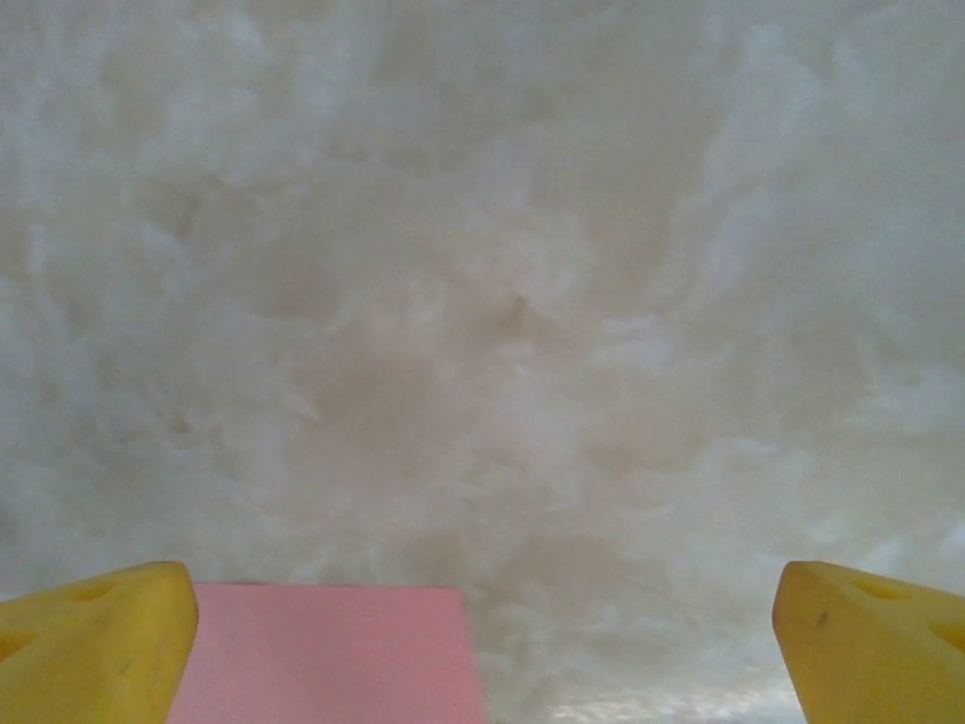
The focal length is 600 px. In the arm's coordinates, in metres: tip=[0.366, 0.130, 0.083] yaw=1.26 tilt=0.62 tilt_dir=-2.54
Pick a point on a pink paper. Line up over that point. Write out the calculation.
Pink paper: pixel (287, 655)
Going straight down, the gripper lands at: (620, 480)
Error right in the image ~ -0.126 m
Error up in the image ~ -0.084 m
Image right, in the arm's axes = (cos(yaw), sin(yaw)) = (cos(1.26), sin(1.26)) = (0.306, 0.952)
Image up, in the arm's axes = (-sin(yaw), cos(yaw)) = (-0.952, 0.306)
Move = error right * image right + error up * image up = -0.126 * (0.306, 0.952) + (-0.084) * (-0.952, 0.306) = (0.041, -0.146) m
Goal = tip + move = (0.366, 0.130) + (0.041, -0.146) = (0.407, -0.016) m
Length of the move = sqrt(0.041**2 + (-0.146)**2) = 0.152 m
Lined up already (within 0.02 m)? 0.152 >= 0.02, so no
